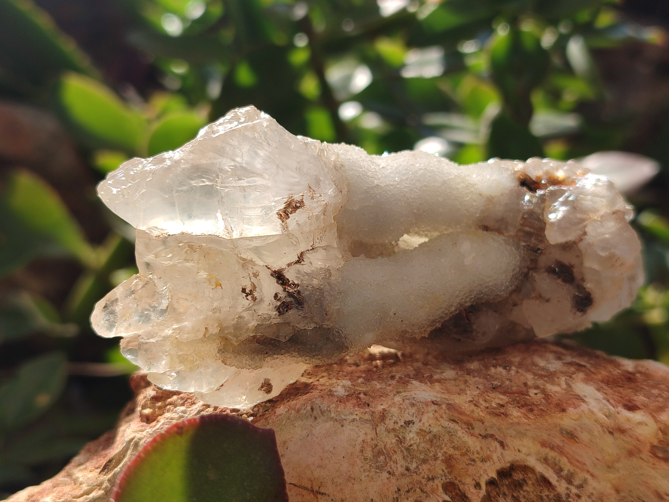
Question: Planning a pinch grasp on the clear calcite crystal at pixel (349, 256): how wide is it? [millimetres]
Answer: 39 millimetres

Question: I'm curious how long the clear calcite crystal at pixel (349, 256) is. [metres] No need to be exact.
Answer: 0.10 metres

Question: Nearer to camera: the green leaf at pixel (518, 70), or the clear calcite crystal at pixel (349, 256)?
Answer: The clear calcite crystal

